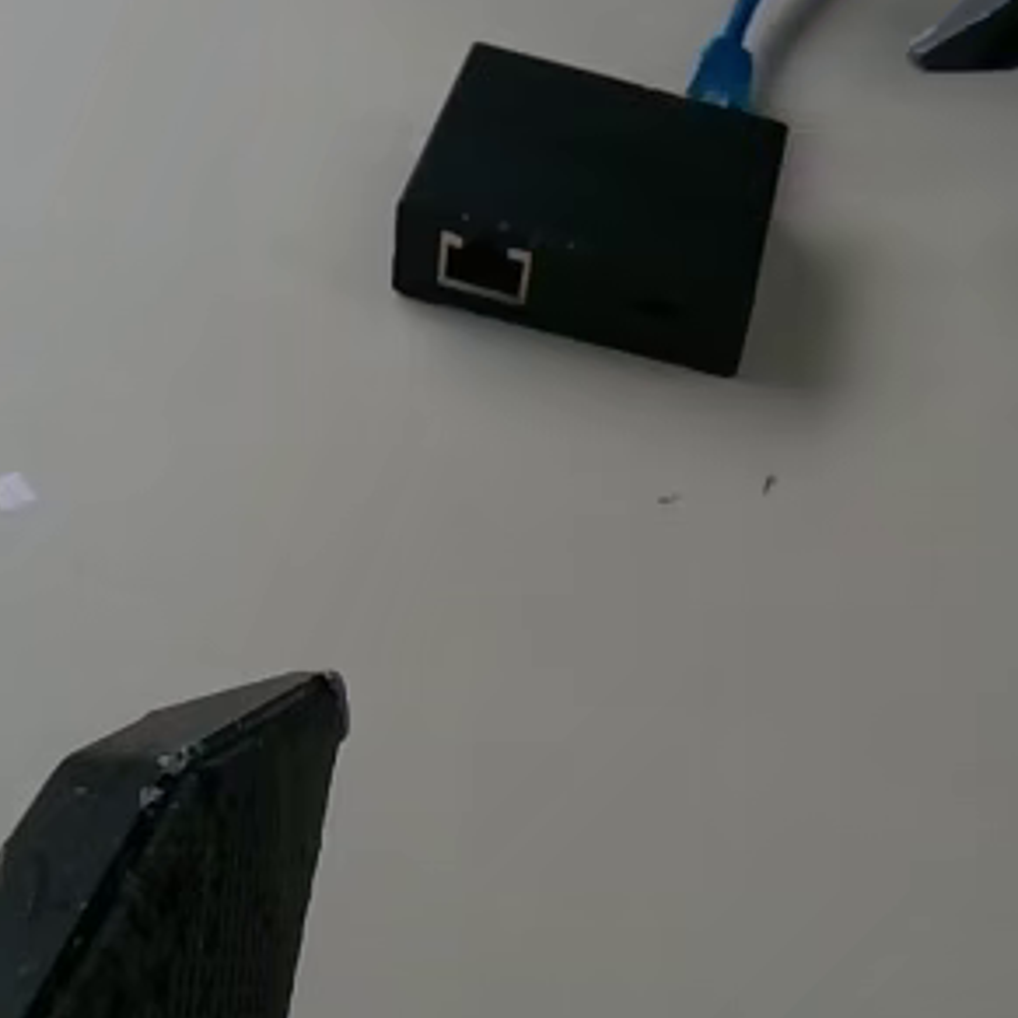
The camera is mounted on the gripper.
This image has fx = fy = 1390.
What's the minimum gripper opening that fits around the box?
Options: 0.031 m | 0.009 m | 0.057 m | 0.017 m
0.057 m
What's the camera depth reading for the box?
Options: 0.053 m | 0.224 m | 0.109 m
0.224 m
